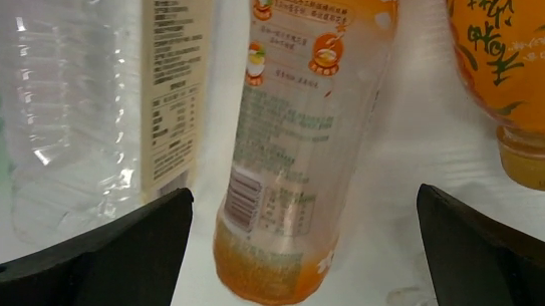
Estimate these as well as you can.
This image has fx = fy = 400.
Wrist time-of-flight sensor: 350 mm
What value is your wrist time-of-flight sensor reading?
350 mm
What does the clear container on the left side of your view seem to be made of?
It seems to be made of thin, transparent plastic.
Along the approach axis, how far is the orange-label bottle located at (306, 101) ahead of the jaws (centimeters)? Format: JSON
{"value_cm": 3}
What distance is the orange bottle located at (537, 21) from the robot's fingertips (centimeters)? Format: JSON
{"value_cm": 9}
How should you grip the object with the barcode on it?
Gently around its sides, without crushing it
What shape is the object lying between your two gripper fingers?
Roughly cylindrical
